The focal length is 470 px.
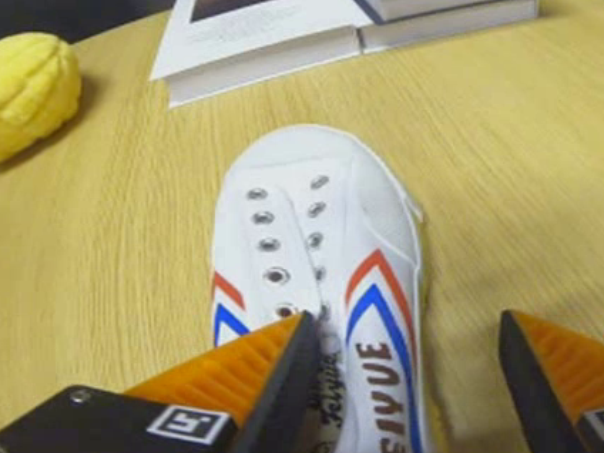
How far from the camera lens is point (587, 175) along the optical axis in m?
0.20

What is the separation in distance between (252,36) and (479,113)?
200 millimetres

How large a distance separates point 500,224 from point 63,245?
25.9cm

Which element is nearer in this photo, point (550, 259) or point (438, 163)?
point (550, 259)

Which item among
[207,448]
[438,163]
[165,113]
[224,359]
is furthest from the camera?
[165,113]

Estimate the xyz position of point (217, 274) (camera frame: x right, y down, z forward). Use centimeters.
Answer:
(-3.2, 2.1, 17.1)

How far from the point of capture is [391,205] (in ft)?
0.56

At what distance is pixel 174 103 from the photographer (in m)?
0.35

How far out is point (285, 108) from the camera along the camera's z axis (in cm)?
30.7

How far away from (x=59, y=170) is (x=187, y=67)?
0.14 meters

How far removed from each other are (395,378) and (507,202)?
12.5 cm

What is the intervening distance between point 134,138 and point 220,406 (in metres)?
0.29

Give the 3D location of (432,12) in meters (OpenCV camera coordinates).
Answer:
(0.095, -0.189, 0.313)

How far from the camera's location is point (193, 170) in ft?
0.94

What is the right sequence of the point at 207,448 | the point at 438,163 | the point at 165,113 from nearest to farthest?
1. the point at 207,448
2. the point at 438,163
3. the point at 165,113

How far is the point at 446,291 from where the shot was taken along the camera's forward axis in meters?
0.19

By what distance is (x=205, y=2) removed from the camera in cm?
44.5

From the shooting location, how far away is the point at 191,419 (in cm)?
8.5

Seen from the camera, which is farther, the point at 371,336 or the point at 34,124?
the point at 34,124

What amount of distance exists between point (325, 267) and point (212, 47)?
271 mm

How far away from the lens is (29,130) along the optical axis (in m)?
0.35

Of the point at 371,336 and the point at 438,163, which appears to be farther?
the point at 438,163

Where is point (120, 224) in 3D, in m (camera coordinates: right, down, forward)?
(-0.112, 0.002, 0.273)
